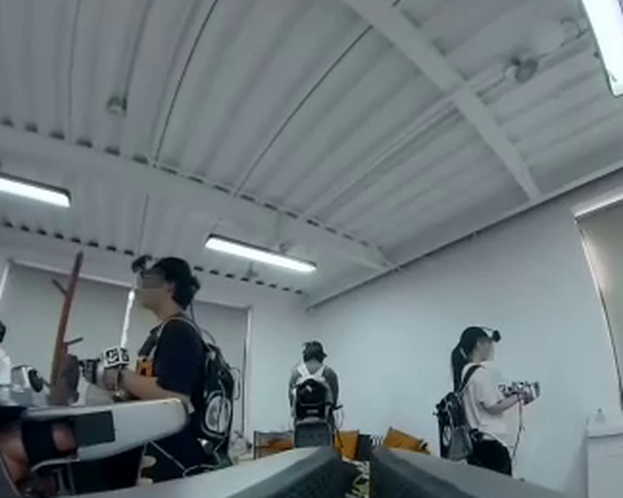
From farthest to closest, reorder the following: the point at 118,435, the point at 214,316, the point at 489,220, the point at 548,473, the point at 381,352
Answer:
1. the point at 214,316
2. the point at 381,352
3. the point at 489,220
4. the point at 548,473
5. the point at 118,435

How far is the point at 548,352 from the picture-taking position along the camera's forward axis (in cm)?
208.2

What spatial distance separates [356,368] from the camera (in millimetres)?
4191

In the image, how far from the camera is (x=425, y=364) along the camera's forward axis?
3.210 m

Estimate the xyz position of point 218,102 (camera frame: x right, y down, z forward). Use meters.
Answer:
(-0.717, -1.118, 2.149)

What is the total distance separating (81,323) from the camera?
382.6 centimetres

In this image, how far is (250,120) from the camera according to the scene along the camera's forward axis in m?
2.299

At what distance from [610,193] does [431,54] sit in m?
2.267

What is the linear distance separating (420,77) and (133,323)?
4842 millimetres

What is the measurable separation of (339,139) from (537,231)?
2237 mm

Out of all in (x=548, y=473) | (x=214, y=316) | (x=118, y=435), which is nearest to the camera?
(x=118, y=435)

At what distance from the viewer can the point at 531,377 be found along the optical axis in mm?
2133

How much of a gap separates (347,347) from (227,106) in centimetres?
375.1

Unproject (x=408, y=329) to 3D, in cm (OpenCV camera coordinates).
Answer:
(128.4, 105.8, 359.9)

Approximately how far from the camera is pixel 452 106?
2027mm

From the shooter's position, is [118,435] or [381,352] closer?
[118,435]

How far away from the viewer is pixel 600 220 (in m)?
2.043

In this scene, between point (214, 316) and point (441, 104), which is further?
point (214, 316)

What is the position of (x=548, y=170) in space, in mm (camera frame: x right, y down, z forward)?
(2360, -903, 2395)

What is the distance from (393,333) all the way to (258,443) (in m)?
3.131

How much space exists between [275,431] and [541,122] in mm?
5753

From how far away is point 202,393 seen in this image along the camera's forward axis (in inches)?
42.34

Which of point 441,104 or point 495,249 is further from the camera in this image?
point 495,249
